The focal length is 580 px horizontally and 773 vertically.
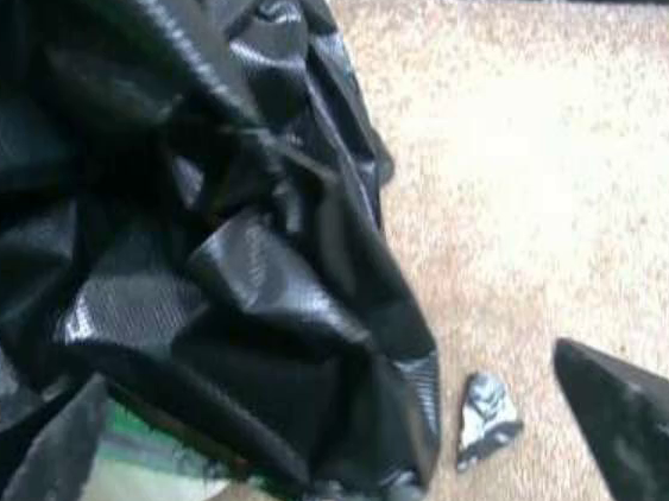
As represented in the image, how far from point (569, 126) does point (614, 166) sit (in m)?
0.05

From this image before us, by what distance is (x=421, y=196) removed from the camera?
0.51 meters

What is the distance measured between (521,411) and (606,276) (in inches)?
4.87

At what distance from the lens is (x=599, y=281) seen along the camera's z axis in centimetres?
47.5

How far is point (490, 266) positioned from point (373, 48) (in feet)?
0.72

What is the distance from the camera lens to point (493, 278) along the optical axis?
0.47m

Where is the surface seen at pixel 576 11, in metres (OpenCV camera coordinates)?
(0.247, -0.183, 0.633)

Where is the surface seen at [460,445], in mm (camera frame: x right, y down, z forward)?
(86, 101, 399)

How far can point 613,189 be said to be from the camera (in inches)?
20.52

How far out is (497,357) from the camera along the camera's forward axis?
43.8 cm

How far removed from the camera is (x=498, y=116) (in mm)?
559

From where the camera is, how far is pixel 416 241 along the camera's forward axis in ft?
1.60

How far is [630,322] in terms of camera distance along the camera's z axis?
458 mm

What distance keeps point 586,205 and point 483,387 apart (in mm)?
173

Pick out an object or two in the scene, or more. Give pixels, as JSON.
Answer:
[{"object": "trash bag", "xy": [193, 283]}]
